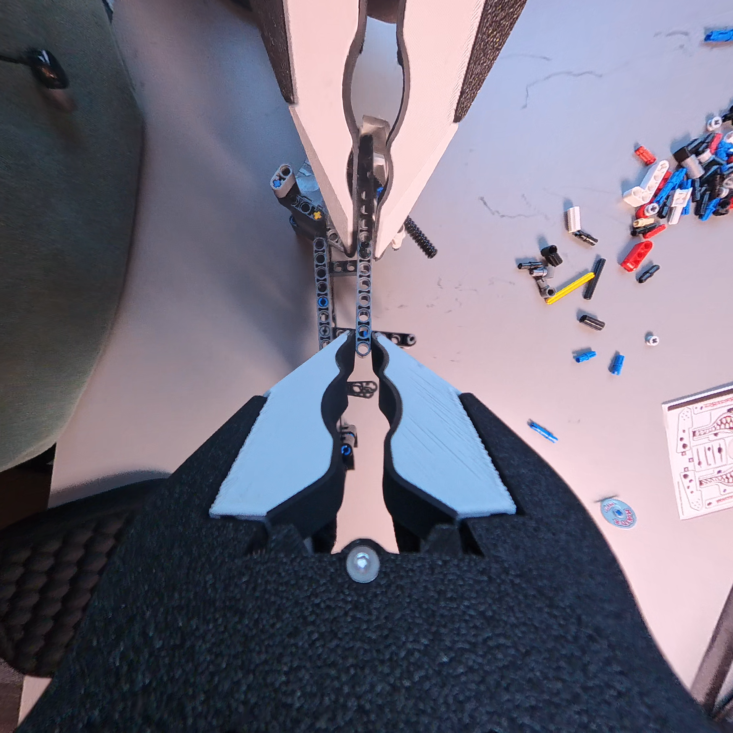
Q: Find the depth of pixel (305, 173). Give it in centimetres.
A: ~18.6 centimetres
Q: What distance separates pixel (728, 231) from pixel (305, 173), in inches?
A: ~12.6 inches
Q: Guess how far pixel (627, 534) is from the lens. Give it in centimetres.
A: ~26.6 centimetres
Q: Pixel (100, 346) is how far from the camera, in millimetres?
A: ~213 millimetres
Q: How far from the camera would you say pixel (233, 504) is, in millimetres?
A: ~65 millimetres
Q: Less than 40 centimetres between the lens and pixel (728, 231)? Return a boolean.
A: True
